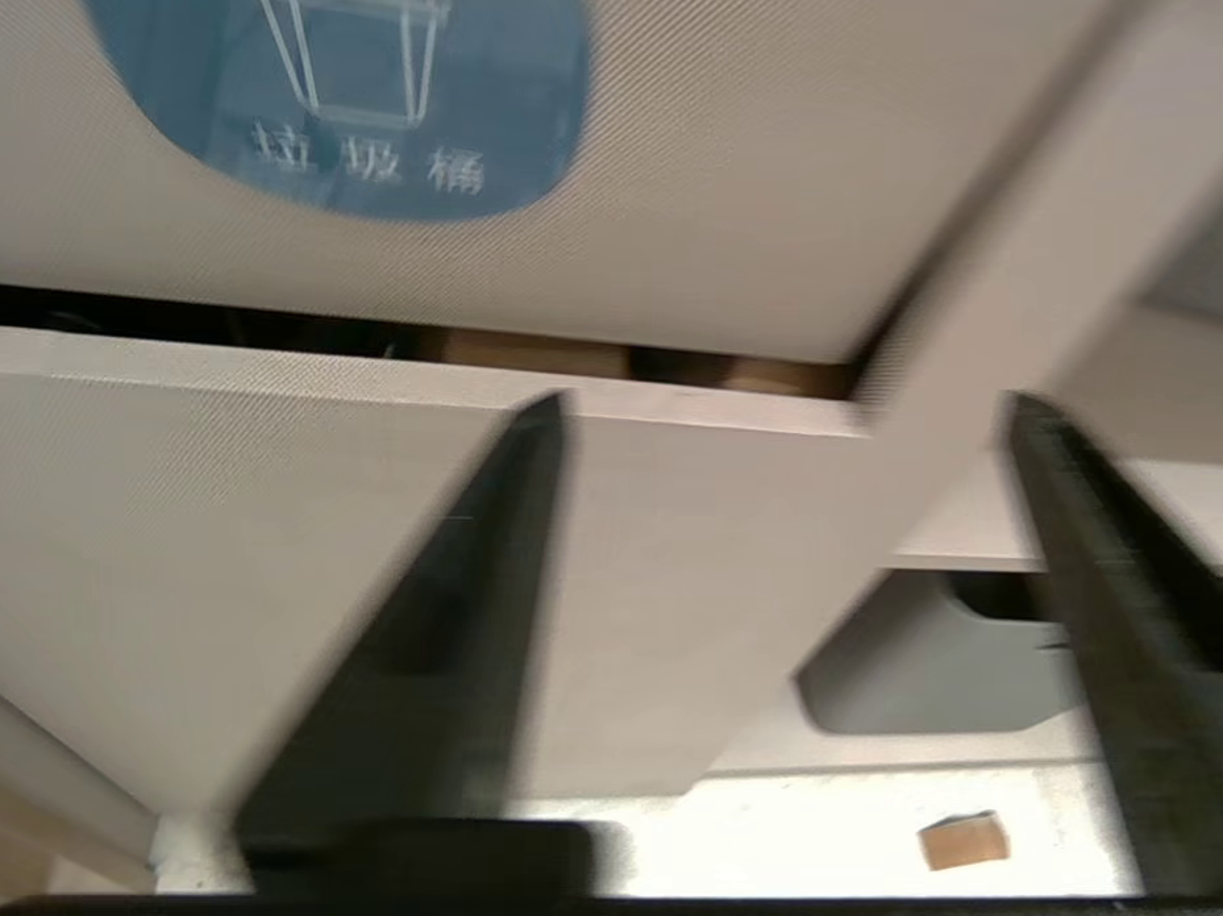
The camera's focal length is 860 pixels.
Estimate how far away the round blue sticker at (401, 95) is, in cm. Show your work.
Real size ≈ 9.7 cm
Edge pixels: (129, 95), (587, 95)
Size in pixels = 587 - 129 = 458 px
Distance = focal length · real size / size in pixels = 860 · 9.7 / 458 = 18.2 cm
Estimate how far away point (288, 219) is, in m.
0.214
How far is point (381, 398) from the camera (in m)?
0.259
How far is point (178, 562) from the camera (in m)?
0.317
